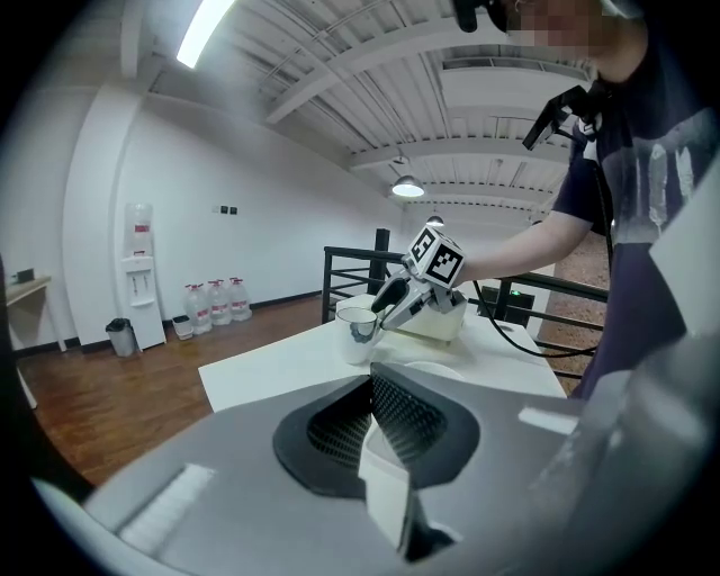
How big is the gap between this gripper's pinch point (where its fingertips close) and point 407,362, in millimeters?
263

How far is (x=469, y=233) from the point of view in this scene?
478.5 centimetres

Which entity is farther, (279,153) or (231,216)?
(279,153)

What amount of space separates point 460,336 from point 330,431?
501 mm

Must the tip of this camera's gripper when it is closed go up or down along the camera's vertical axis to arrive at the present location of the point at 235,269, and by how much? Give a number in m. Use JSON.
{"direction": "up", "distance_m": 0.271}

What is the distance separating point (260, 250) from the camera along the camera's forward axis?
7.368ft

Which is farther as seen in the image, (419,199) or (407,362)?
(419,199)

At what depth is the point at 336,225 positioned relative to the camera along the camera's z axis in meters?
3.397

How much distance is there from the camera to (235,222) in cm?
186.5

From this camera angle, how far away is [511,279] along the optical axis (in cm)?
78.6

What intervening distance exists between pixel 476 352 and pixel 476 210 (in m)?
5.963

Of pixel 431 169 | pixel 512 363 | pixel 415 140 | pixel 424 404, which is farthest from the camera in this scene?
pixel 431 169

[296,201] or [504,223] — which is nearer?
[296,201]

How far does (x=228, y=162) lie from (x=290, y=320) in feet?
7.491

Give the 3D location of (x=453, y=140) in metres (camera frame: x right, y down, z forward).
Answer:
(1.476, -2.385, 2.080)

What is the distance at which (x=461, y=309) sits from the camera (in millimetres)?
381

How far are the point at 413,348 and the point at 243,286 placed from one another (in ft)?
7.775

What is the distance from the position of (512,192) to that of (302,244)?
505.9 cm

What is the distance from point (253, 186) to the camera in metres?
1.928

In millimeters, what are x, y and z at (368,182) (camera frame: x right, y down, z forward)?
(120, -2605, 3927)

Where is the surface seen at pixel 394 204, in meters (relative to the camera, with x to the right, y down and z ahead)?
(0.999, -2.659, 5.200)

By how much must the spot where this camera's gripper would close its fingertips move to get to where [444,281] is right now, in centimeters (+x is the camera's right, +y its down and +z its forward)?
(12.5, -5.9, 15.4)

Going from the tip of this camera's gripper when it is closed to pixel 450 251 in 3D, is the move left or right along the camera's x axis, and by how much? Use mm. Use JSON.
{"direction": "right", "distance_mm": 127}

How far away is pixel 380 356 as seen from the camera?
350 mm

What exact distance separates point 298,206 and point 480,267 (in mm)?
2963

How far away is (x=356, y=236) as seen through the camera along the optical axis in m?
3.970

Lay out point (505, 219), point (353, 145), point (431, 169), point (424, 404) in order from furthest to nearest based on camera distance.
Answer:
point (505, 219), point (431, 169), point (353, 145), point (424, 404)
